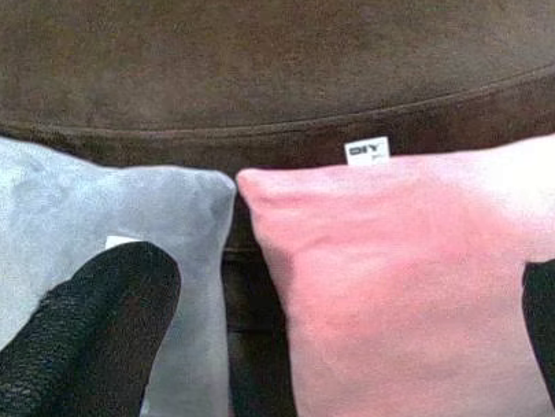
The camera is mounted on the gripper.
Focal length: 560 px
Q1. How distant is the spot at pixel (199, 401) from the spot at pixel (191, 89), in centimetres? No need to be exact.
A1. Around 20 cm

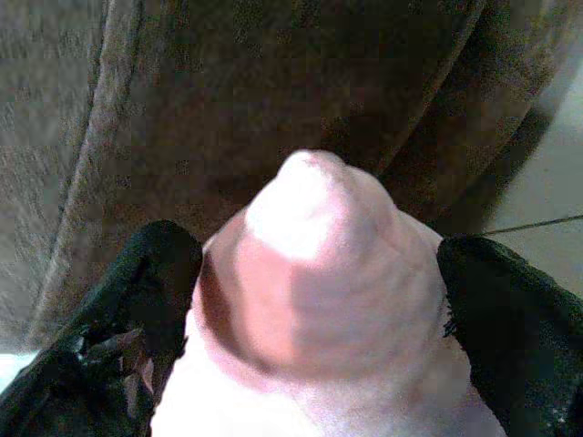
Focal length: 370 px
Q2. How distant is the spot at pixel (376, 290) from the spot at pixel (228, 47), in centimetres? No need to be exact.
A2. Around 9 cm

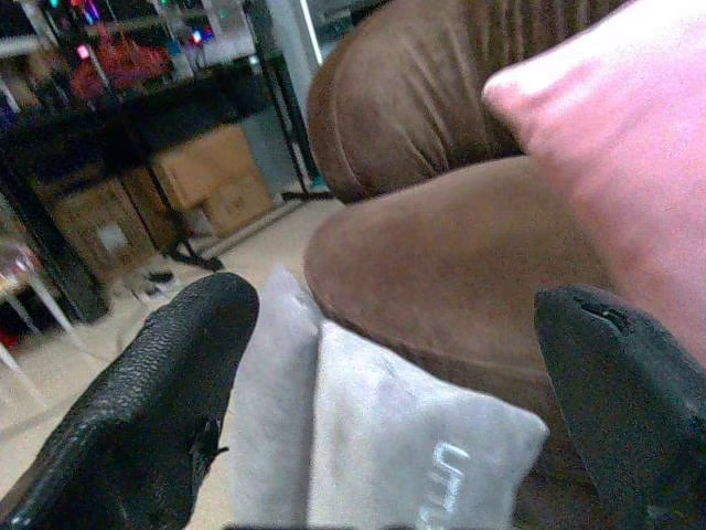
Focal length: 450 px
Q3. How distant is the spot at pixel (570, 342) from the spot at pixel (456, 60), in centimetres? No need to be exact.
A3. Around 81 cm

